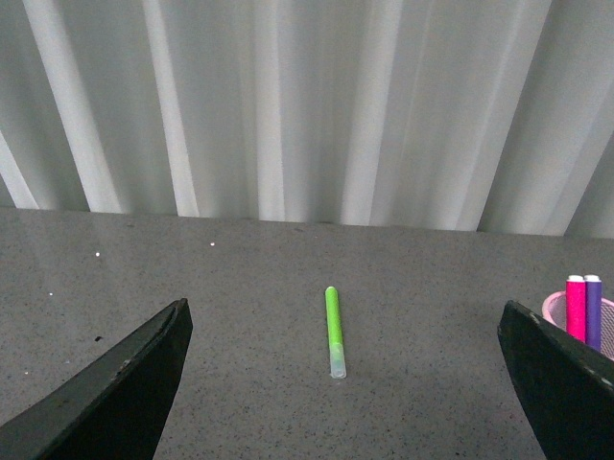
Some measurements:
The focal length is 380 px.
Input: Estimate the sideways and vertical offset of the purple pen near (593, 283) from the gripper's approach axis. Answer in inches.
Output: Right by 11 inches, down by 6 inches.
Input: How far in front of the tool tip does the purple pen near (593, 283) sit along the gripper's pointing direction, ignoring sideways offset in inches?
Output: Approx. 9 inches.
